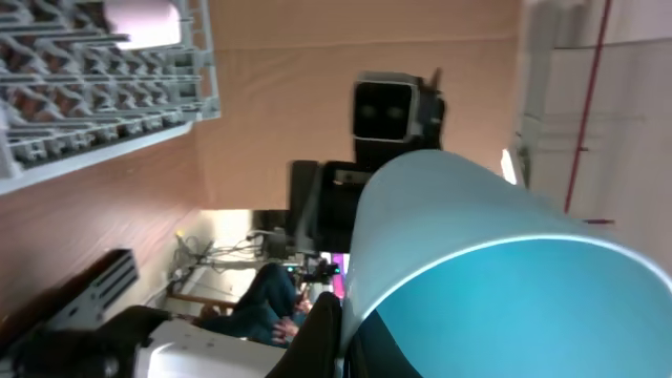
How far is pixel (601, 106) from where the picture was taken? Answer in meters.
2.843 metres
How far is pixel (174, 252) from where the picture was taken? Answer in meters.
2.424 metres
How far is pixel (290, 48) from where the picture was taken? Answer in meters.
0.784 metres
